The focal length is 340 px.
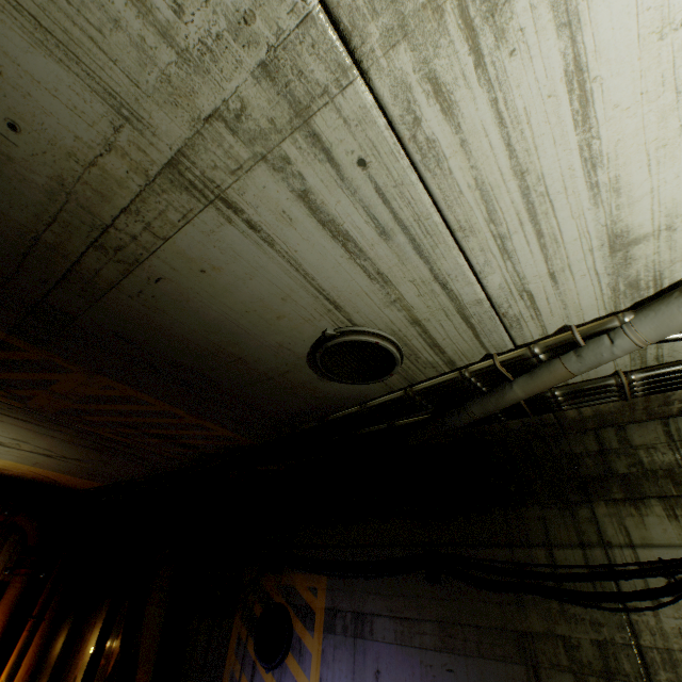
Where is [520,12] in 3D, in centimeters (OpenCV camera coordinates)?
(67, -123, 128)

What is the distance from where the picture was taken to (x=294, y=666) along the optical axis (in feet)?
16.9

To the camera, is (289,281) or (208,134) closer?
(208,134)

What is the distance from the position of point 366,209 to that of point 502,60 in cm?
86

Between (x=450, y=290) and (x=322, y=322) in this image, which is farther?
(x=322, y=322)

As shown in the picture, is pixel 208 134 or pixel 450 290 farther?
pixel 450 290

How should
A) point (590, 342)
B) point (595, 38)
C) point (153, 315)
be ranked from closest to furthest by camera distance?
point (595, 38) < point (590, 342) < point (153, 315)

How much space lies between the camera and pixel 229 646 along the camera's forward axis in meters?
5.98

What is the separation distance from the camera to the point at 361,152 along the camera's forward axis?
172cm

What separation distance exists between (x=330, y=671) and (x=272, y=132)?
649cm

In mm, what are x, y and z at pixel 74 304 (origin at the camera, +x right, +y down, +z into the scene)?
(-2234, -308, 2854)

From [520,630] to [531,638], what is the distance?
0.11 m

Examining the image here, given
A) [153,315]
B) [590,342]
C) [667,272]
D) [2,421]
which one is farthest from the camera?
[2,421]

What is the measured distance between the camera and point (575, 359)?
2.61 m

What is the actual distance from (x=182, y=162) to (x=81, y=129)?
0.49m

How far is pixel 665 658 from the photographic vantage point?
3.17 metres

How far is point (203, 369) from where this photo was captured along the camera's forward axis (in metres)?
3.57

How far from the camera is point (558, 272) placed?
2.23 m

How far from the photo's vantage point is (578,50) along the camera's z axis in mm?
1351

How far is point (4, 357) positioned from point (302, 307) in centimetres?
348

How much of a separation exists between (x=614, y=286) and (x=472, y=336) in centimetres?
98

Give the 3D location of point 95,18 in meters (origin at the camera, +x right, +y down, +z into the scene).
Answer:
(-0.99, -1.30, 1.38)

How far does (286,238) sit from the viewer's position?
217 centimetres
